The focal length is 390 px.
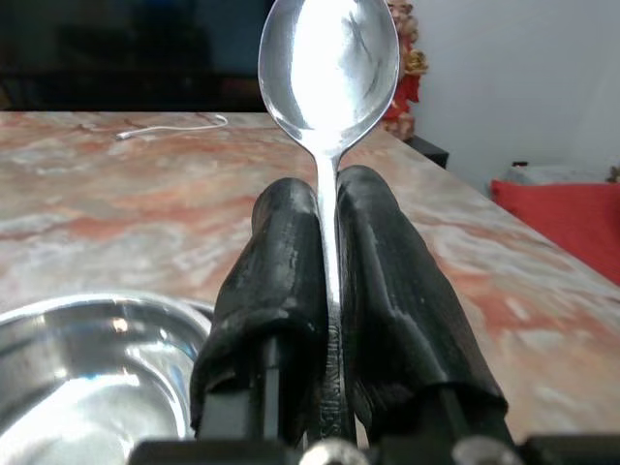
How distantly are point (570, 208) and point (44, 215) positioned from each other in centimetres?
94.0

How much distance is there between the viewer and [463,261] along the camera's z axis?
14.82 inches

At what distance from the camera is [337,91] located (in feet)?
0.39

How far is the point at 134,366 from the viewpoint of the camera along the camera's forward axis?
0.675ft

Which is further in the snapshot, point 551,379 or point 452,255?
point 452,255

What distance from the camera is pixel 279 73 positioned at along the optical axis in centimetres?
12.1

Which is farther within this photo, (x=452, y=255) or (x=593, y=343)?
(x=452, y=255)

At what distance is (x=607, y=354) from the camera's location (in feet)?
0.91

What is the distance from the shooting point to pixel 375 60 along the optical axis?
0.386 feet

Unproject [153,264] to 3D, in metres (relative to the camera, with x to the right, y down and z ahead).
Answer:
(-0.133, 0.031, 0.338)

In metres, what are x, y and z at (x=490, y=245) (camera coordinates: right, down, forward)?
(0.192, 0.018, 0.407)

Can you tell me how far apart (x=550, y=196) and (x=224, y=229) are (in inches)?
29.99

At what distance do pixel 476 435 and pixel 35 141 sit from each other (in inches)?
29.08

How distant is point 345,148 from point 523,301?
0.28m

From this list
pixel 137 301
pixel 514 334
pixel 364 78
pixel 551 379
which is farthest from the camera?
pixel 514 334

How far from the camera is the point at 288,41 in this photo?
0.394 feet

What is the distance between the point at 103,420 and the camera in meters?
0.19

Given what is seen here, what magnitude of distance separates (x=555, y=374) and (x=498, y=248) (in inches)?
6.54

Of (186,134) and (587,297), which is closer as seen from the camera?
(587,297)

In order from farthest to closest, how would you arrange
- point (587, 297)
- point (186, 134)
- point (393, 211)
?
point (186, 134), point (587, 297), point (393, 211)

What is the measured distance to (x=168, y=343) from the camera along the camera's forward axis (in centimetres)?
20.8

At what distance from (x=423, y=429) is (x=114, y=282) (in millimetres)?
303

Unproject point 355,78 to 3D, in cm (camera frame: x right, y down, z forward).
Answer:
(1.5, -4.5, 11.8)
